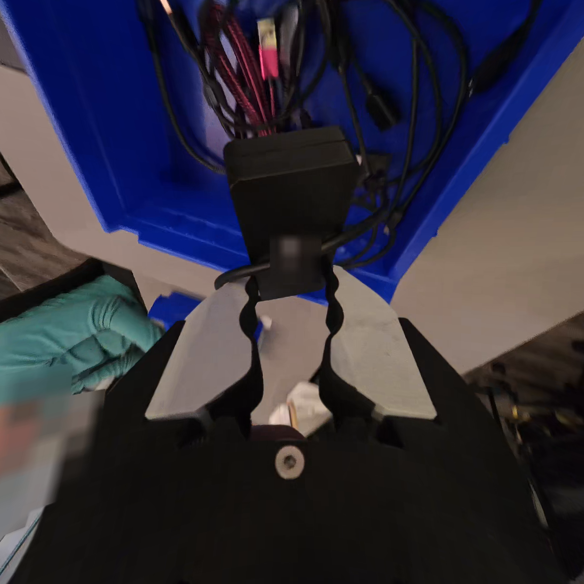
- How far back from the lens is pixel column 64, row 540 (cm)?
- Approximately 4.2 centimetres.
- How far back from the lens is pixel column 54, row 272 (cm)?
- Approximately 211.9 centimetres.
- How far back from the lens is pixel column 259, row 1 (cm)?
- Approximately 16.8 centimetres.
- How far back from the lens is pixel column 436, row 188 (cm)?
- Approximately 19.9 centimetres.
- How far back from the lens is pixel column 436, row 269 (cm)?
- Approximately 29.0 centimetres.
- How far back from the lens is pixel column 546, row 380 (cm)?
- Approximately 149.2 centimetres.
